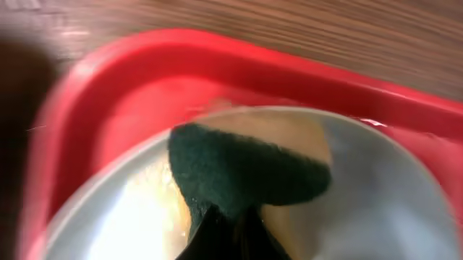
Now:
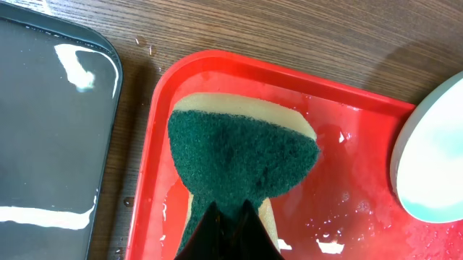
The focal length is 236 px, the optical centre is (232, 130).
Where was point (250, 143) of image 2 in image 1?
moved
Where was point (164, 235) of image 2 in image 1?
out of view
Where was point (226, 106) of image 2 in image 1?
moved
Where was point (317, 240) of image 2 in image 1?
out of view
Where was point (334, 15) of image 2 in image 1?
out of view
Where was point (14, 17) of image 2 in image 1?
out of view
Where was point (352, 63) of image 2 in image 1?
[451, 50]
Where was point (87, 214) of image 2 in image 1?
out of view
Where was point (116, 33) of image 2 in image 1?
out of view
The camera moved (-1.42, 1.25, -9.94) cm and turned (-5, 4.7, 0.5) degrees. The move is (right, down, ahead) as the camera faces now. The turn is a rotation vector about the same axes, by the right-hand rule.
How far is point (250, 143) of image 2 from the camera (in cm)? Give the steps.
Same point in image 1: it moved, so can't triangulate
Depth by eye: about 9.1 cm
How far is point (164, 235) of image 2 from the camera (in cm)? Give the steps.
Same point in image 1: out of view, so can't triangulate
Depth by eye: about 21.0 cm
